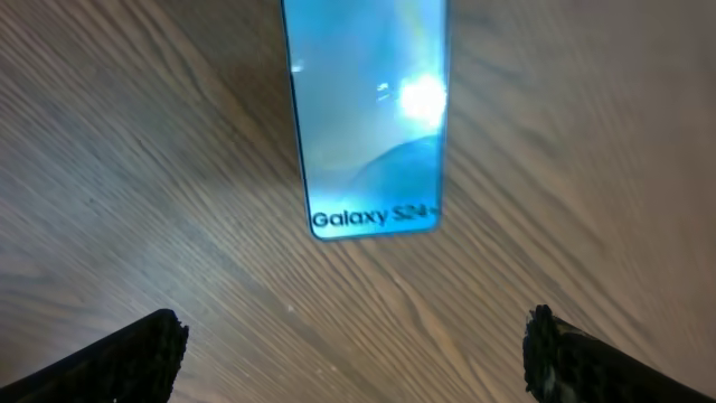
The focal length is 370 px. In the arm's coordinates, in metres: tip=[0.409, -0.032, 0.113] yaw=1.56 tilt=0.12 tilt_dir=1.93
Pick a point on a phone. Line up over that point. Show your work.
Phone: pixel (366, 44)
Going straight down, the gripper lands at: (334, 183)
Error right in the image ≈ 0.015 m
Error up in the image ≈ 0.069 m
Image right, in the arm's axes = (cos(yaw), sin(yaw)) = (cos(1.56), sin(1.56)) = (0.011, 1.000)
Image up, in the arm's axes = (-sin(yaw), cos(yaw)) = (-1.000, 0.011)
Move = error right * image right + error up * image up = 0.015 * (0.011, 1.000) + 0.069 * (-1.000, 0.011) = (-0.069, 0.016) m
Goal = tip + move = (0.409, -0.032) + (-0.069, 0.016) = (0.340, -0.016) m
Distance to move = sqrt((-0.069)^2 + 0.016^2) = 0.071 m
Lined up to begin with (within 0.02 m)? 0.071 >= 0.02, so no
